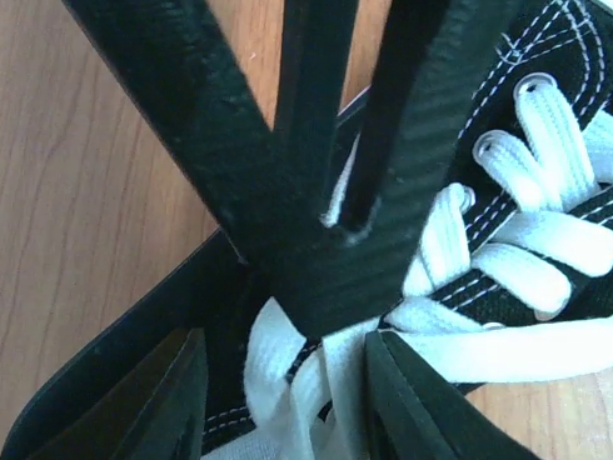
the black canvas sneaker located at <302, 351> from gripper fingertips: 0.4cm.
